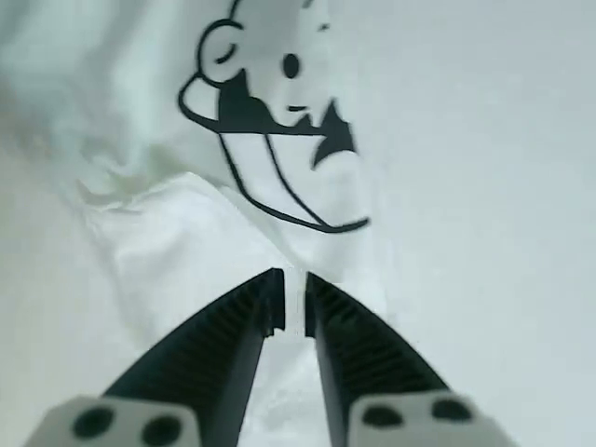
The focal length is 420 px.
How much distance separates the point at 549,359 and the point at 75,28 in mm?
335

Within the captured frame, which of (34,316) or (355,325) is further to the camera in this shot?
(34,316)

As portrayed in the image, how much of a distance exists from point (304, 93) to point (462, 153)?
0.096 m

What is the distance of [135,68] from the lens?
18.3 cm

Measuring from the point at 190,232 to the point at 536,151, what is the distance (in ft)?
0.658

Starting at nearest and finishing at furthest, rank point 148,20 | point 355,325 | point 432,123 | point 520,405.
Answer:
point 355,325 → point 148,20 → point 432,123 → point 520,405

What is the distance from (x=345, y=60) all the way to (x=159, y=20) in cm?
8.5

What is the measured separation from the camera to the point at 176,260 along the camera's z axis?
0.207 m

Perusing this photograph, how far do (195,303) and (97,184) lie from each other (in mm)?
73

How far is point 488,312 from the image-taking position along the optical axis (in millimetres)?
266

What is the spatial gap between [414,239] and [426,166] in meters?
0.042

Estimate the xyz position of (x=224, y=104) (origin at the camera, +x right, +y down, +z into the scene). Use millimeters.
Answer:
(-38, -55, 196)

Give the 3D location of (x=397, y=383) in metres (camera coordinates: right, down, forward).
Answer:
(0.018, 0.033, 0.086)

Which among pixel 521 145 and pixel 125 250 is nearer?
pixel 125 250

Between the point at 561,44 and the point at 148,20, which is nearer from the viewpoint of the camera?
the point at 148,20

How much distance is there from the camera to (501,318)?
26.9 centimetres

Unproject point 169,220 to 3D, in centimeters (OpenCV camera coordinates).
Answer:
(-6.6, -0.2, 20.1)

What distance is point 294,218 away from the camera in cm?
21.6

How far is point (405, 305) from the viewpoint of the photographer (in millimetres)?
248

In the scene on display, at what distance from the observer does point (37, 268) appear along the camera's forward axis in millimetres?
191

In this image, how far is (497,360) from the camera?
27.7 cm

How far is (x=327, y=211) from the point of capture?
0.725 ft

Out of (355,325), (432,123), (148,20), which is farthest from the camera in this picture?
(432,123)
